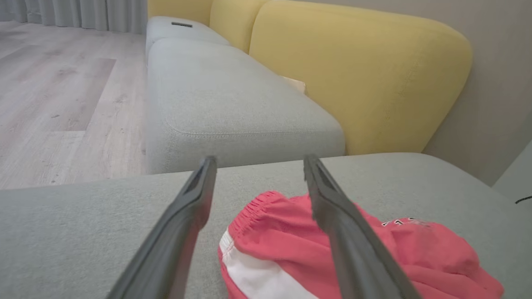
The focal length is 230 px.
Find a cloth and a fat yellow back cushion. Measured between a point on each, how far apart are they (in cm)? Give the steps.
Cloth: pixel (274, 251), depth ≈ 17.4 cm
Fat yellow back cushion: pixel (381, 62), depth ≈ 64.4 cm
Offset in the image plane ≈ 46.3 cm
Depth offset = 64.4 − 17.4 = 47.0 cm
Distance = √(offset in the image plane² + depth offset²) = √(46.3² + 47.0²) = 66.0 cm
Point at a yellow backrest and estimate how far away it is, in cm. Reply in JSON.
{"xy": [234, 8], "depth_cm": 168.7}
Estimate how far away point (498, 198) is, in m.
0.449
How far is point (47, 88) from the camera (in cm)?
123.5
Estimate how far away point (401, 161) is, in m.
0.513
